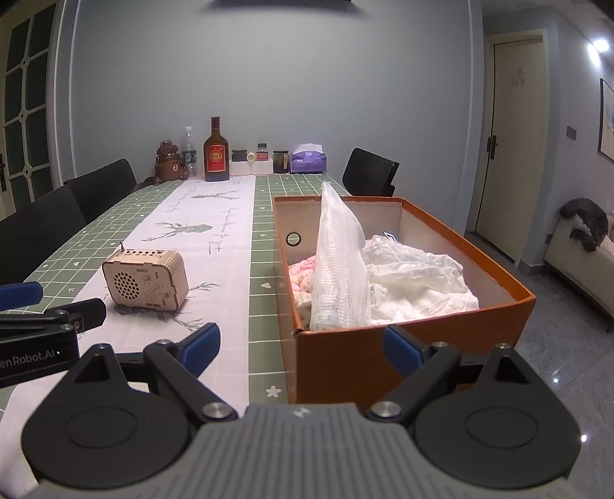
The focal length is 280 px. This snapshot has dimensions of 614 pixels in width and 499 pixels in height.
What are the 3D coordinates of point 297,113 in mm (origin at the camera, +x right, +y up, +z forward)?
(-21, 632, 1138)

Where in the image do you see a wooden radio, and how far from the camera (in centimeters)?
(146, 280), 32.6 centimeters

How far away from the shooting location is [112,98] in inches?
37.30

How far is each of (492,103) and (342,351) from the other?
3135mm

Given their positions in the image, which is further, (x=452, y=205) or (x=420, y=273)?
(x=452, y=205)

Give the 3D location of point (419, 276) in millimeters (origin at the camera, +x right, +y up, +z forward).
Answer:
(105, -16, 243)

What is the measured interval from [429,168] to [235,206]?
3.512ft

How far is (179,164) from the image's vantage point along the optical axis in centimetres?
109.2

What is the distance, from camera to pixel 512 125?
1.903 metres

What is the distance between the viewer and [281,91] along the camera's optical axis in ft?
3.558

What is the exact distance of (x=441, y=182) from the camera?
1382 mm

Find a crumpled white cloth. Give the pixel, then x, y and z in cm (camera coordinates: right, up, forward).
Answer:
(418,280), at (10.4, -1.9, 24.3)

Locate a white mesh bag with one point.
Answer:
[337,261]

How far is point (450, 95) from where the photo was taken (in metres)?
1.165

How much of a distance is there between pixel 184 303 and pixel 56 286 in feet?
0.918

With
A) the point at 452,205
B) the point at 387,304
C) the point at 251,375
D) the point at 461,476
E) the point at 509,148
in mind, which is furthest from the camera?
the point at 509,148

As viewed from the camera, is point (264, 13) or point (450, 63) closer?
point (264, 13)

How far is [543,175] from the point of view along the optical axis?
5.275 feet

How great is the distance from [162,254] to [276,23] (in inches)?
46.11

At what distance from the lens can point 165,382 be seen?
0.067 metres

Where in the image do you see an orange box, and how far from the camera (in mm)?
(345, 364), 175 mm

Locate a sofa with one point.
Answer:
(579,257)
